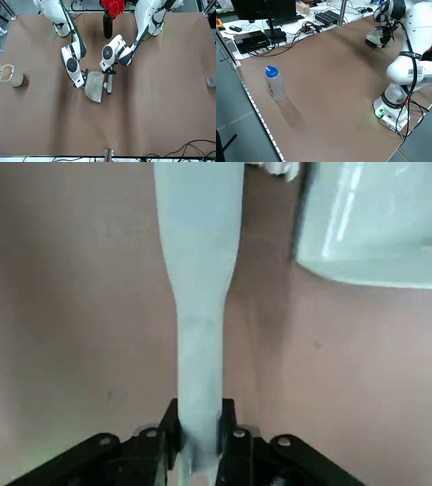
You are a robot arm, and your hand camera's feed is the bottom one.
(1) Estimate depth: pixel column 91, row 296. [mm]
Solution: Pixel column 91, row 296 sits about 212 millimeters away.
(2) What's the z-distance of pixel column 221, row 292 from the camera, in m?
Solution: 0.126 meters, roughly.
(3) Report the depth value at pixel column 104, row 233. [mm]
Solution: Roughly 188 millimeters.
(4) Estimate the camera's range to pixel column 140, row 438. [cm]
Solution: Pixel column 140, row 438 sits about 10.5 centimeters away.
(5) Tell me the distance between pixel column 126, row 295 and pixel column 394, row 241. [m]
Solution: About 0.198 meters.
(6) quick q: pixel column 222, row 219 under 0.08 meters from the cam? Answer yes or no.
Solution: no
